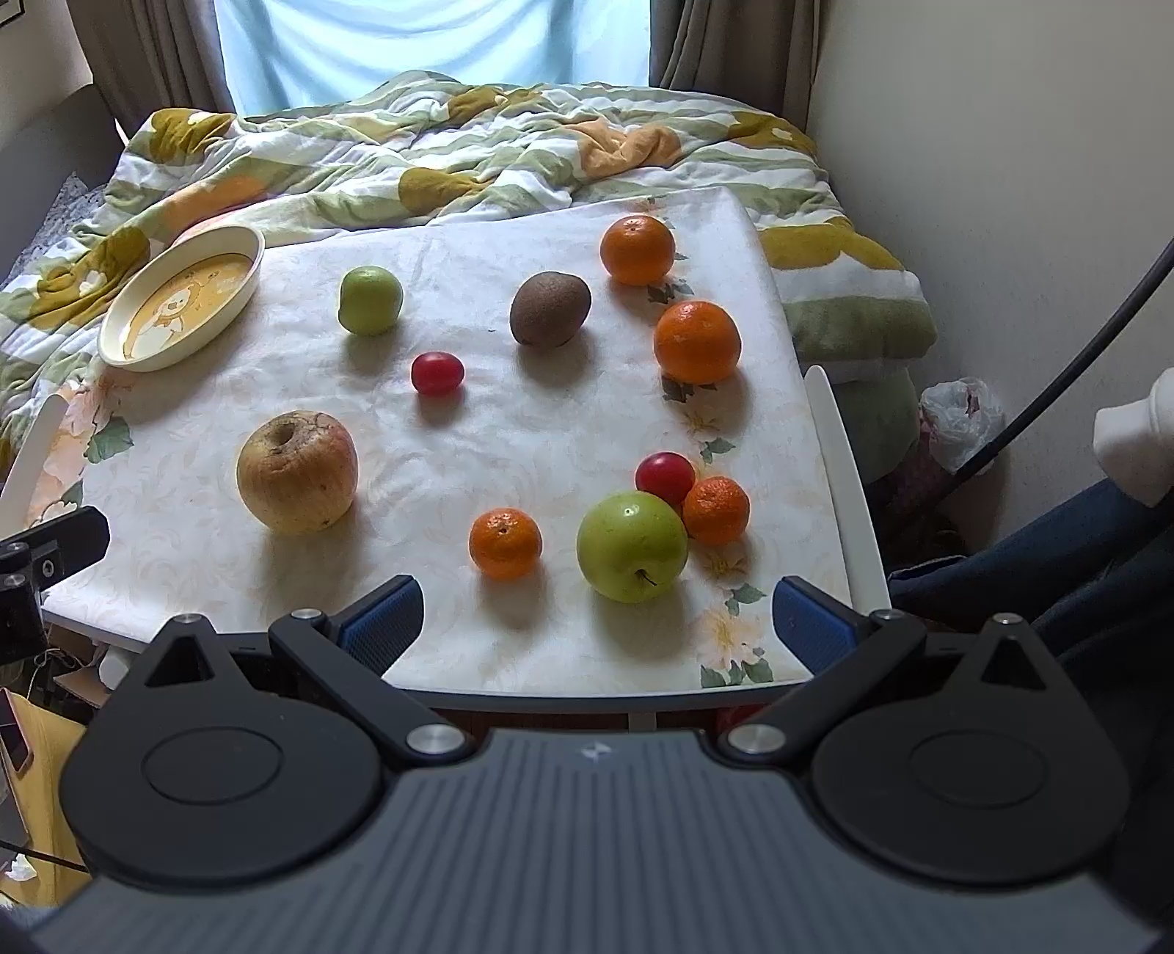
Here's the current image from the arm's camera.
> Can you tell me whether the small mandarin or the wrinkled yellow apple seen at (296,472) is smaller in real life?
small mandarin
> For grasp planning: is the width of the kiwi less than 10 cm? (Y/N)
Y
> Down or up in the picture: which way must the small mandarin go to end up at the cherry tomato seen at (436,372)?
up
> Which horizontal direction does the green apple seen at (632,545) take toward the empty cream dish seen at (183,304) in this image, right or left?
left
